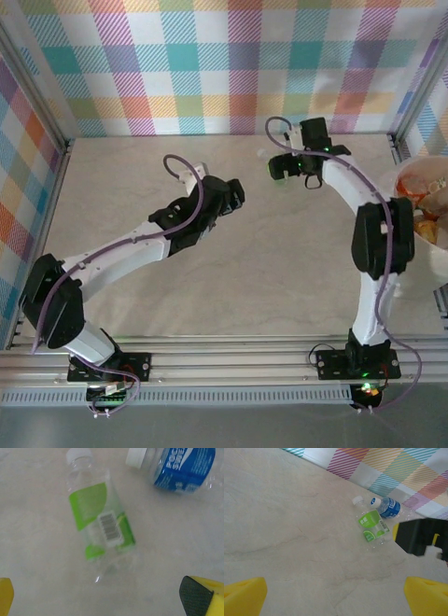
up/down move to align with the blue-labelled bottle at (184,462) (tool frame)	0.052 m up.
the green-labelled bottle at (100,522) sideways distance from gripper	0.005 m right.
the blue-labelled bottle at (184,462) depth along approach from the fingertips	0.120 m.
